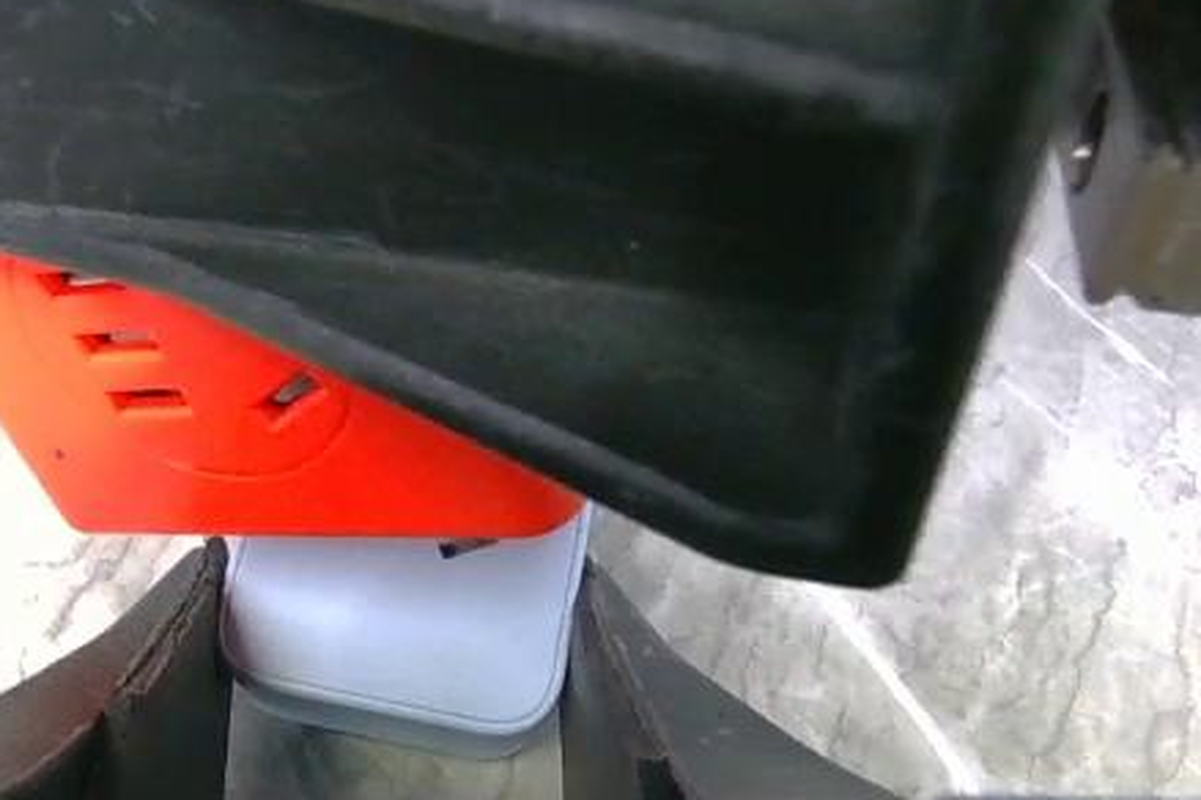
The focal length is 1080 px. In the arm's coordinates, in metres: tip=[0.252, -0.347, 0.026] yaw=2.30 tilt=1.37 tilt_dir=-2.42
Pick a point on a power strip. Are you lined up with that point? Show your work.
Power strip: pixel (404, 645)
Where the gripper would land if lowered straight down: (408, 583)
Gap right in the picture: about -0.001 m
Gap up in the picture: about -0.016 m
Picture right, in the arm's axes = (cos(yaw), sin(yaw)) = (cos(2.30), sin(2.30)) = (-0.666, 0.746)
Picture up, in the arm's axes = (-sin(yaw), cos(yaw)) = (-0.746, -0.666)
Move = gap right * picture right + gap up * picture up = -0.001 * (-0.666, 0.746) + (-0.016) * (-0.746, -0.666) = (0.013, 0.010) m
New position = tip + move = (0.252, -0.347) + (0.013, 0.010) = (0.265, -0.337) m
Distance to move = sqrt(0.013^2 + 0.010^2) = 0.016 m
Lined up (within 0.02 m)? 0.016 < 0.02, so yes
